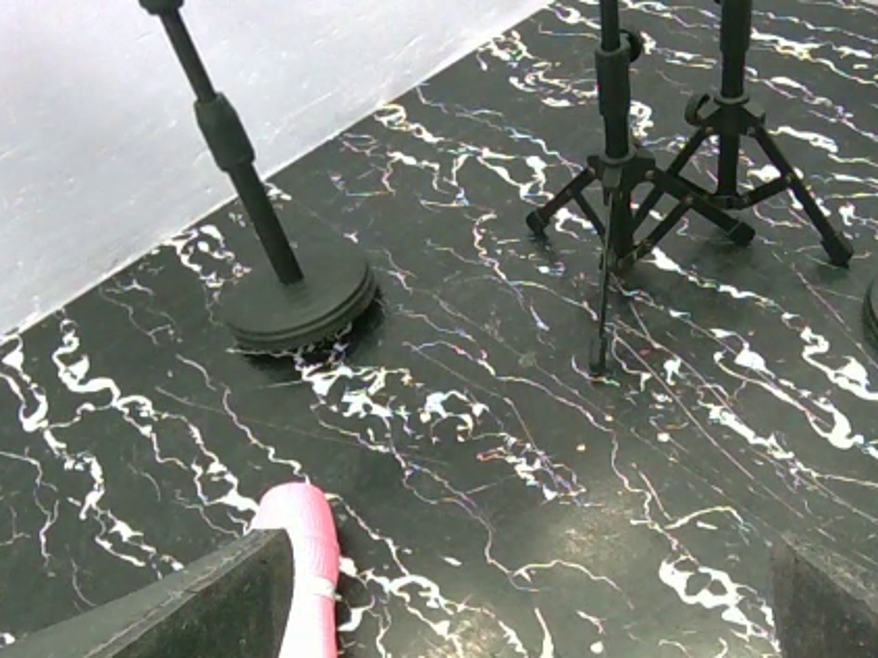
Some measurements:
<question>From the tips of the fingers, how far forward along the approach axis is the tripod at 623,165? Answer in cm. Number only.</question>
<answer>35.9</answer>
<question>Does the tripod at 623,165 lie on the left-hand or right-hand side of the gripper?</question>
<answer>right</answer>
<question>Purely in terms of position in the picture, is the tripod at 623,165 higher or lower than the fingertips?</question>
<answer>higher</answer>
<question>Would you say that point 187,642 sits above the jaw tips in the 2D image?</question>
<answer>no</answer>
